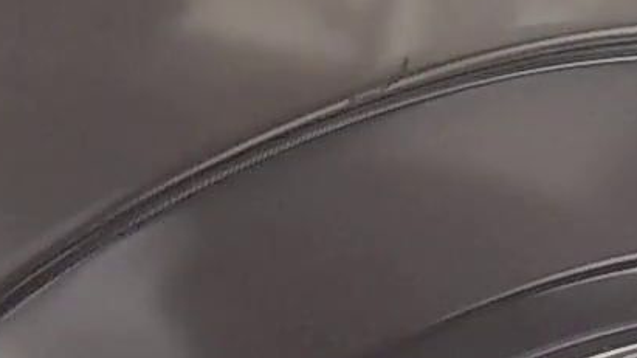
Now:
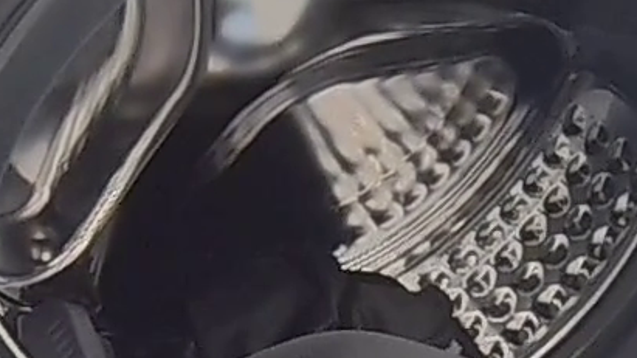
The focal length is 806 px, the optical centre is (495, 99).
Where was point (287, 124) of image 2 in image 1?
out of view
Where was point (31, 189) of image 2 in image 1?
out of view
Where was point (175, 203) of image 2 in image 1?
out of view
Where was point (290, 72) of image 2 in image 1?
out of view
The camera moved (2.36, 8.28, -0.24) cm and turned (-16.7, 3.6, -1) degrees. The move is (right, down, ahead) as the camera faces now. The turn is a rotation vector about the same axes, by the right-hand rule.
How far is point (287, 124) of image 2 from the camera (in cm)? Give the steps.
Same point in image 1: out of view, so can't triangulate
Estimated depth: about 51.7 cm
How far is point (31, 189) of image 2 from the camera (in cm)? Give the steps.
Same point in image 1: out of view, so can't triangulate
Estimated depth: about 45.9 cm
